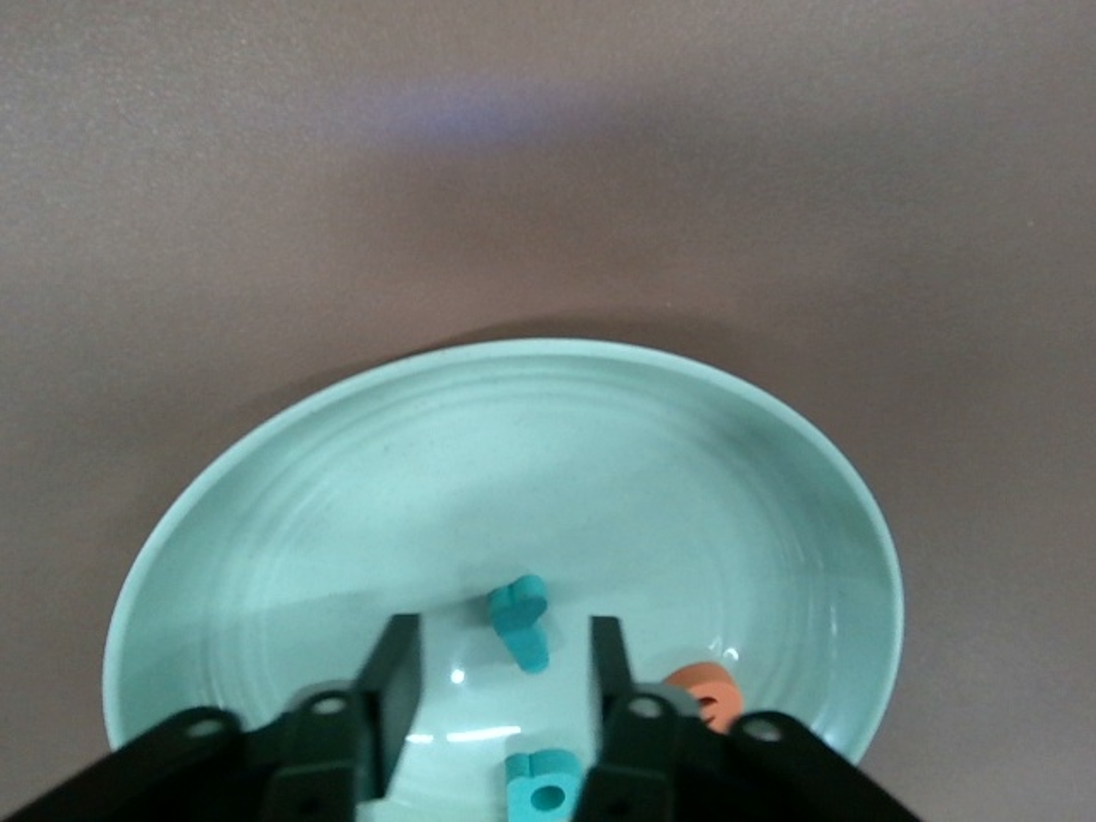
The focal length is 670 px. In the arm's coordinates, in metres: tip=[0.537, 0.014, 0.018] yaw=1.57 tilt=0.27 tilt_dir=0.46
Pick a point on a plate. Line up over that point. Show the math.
Plate: pixel (307, 514)
Going straight down, the gripper lands at: (505, 624)
Offset right in the picture: about -0.047 m
Offset up in the picture: about 0.034 m
Picture right, in the arm's axes = (cos(yaw), sin(yaw)) = (cos(1.57), sin(1.57)) = (0.001, 1.000)
Picture up, in the arm's axes = (-sin(yaw), cos(yaw)) = (-1.000, 0.001)
Move = offset right * picture right + offset up * picture up = -0.047 * (0.001, 1.000) + 0.034 * (-1.000, 0.001) = (-0.034, -0.047) m
Target = tip + move = (0.537, 0.014) + (-0.034, -0.047) = (0.503, -0.033) m
Distance to move = sqrt((-0.034)^2 + (-0.047)^2) = 0.058 m
Lined up already (within 0.02 m)? 0.058 >= 0.02, so no
